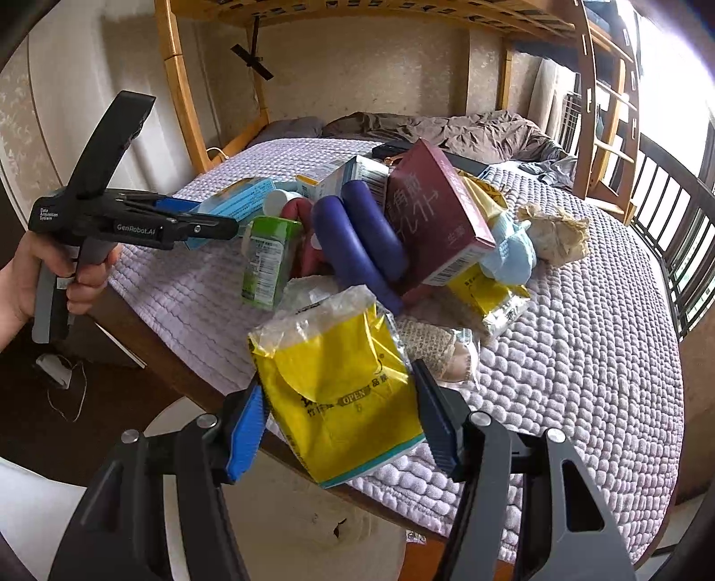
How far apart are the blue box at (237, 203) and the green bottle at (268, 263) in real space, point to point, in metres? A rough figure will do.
Approximately 0.07 m.
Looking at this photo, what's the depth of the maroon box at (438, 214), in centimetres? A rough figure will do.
Roughly 16 cm from the viewpoint.
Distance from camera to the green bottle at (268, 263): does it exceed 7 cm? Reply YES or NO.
YES
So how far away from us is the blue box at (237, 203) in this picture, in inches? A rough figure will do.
Estimated at 8 in.
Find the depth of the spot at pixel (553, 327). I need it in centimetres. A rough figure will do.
Depth: 18 cm.
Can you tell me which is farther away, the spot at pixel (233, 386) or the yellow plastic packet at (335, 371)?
The more distant is the spot at pixel (233, 386).
